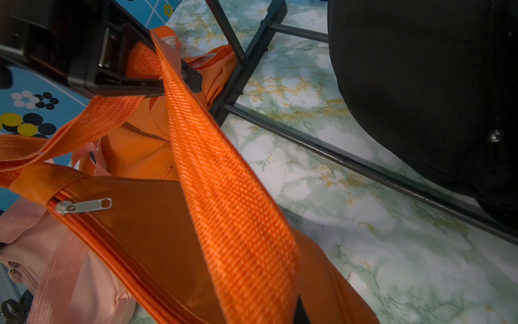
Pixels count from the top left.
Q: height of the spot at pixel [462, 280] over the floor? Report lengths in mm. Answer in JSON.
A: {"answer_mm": 0}
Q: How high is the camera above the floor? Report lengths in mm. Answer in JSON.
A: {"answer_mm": 277}
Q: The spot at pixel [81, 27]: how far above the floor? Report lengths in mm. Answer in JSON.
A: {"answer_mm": 217}
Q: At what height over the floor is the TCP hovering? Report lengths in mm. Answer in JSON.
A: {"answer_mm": 173}
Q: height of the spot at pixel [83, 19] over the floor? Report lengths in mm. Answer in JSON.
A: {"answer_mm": 219}
